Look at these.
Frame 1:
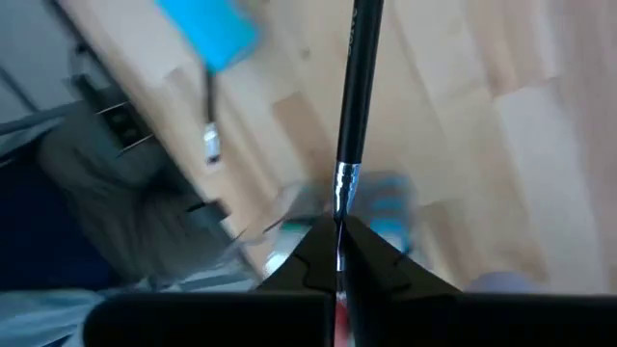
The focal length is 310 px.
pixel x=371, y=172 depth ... 30.4 cm
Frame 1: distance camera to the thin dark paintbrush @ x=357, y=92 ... 8.6 cm
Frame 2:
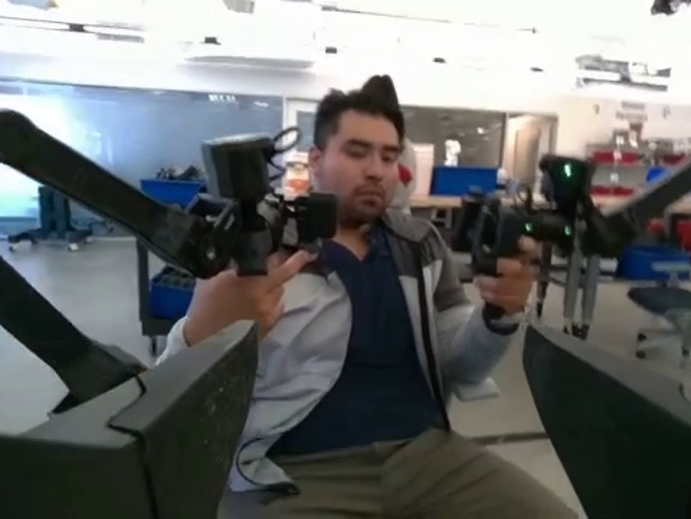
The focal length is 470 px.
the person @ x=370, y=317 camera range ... 82.4 cm
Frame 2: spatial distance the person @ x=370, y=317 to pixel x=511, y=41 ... 442.4 cm
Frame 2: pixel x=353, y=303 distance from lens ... 81.4 cm
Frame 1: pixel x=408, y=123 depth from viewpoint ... 27.1 cm
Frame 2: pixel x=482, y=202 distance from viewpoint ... 66.1 cm
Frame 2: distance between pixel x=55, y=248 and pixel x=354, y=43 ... 382.9 cm
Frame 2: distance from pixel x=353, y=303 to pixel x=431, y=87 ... 408.5 cm
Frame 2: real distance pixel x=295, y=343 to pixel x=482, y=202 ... 36.6 cm
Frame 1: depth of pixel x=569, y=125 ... 23.7 cm
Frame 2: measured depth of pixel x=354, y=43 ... 431.5 cm
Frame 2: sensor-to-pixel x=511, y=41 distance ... 437.7 cm
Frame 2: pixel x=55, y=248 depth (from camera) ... 509.4 cm
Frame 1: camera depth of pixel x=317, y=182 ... 32.7 cm
